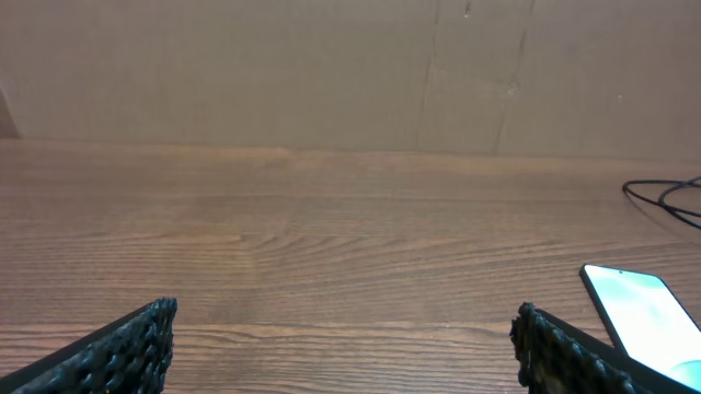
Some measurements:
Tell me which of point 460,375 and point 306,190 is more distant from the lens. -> point 306,190
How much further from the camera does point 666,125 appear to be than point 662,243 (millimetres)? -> 199 millimeters
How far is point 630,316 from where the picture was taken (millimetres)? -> 313 millimeters
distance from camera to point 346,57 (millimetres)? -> 543 millimeters
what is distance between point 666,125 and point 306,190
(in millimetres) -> 649 millimeters
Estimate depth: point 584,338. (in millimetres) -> 76 millimeters
